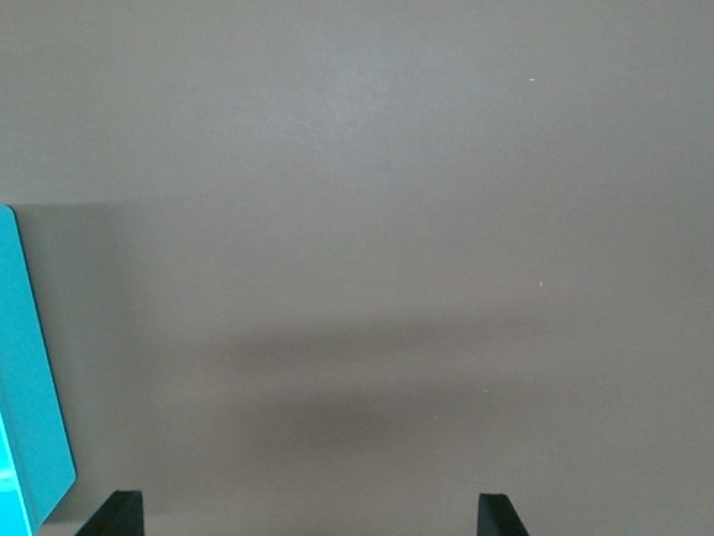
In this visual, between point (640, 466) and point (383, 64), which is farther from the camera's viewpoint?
point (640, 466)

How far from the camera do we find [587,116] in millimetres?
541

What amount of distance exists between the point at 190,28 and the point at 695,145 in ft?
1.610

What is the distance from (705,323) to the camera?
0.568m

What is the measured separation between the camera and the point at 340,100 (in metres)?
0.542

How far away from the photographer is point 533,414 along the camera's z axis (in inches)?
22.92

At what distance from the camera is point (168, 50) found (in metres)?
0.537

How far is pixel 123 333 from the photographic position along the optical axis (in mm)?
575

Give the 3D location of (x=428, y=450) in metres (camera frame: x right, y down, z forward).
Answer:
(0.075, 0.192, 0.589)

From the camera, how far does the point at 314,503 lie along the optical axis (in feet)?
1.964

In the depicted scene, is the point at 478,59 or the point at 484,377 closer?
the point at 478,59

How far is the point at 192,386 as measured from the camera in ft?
1.908

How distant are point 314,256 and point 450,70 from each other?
0.713 ft

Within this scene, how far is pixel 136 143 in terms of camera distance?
0.549 metres

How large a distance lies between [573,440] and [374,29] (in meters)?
0.456

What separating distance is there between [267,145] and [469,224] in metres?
0.209

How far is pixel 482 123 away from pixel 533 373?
25.4cm

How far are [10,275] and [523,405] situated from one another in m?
0.524

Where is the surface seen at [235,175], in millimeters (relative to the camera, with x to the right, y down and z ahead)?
(-118, -89, 552)

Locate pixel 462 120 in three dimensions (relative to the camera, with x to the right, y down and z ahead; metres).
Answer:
(0.099, -0.140, 0.543)
